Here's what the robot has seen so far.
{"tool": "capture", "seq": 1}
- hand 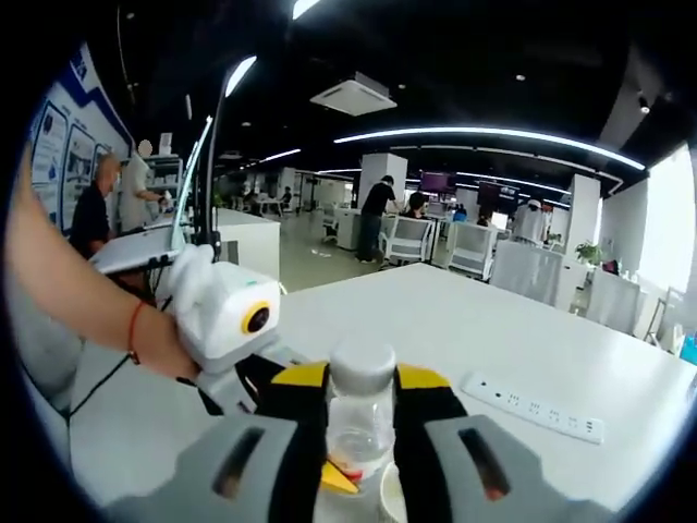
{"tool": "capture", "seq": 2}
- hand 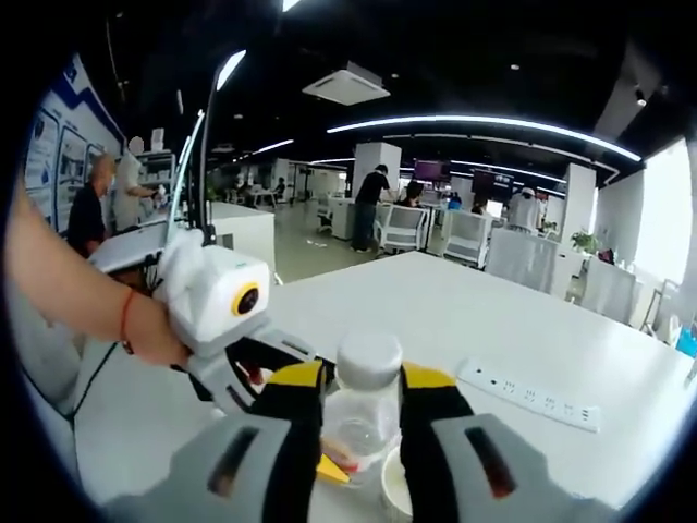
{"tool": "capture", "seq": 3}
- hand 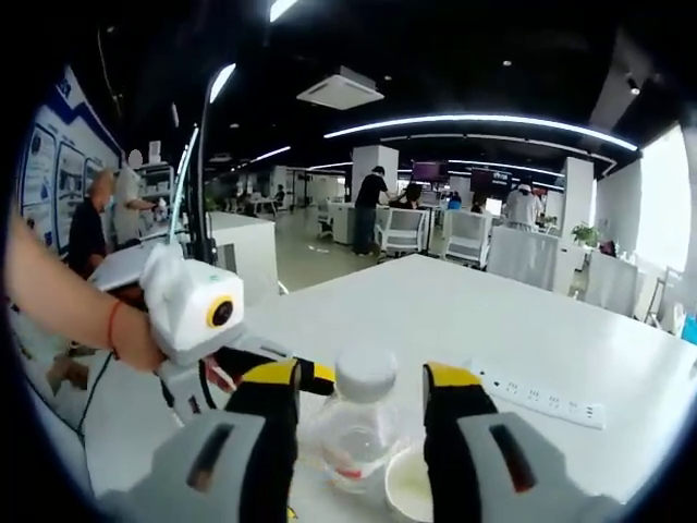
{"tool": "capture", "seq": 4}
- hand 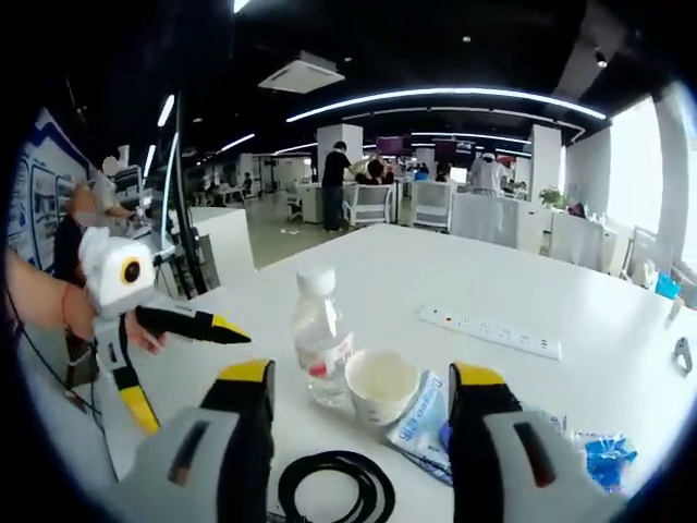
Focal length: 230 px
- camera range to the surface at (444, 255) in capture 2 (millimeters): 2393
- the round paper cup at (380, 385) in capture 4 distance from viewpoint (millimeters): 190
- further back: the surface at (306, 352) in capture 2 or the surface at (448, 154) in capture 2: surface at (448, 154) in capture 2
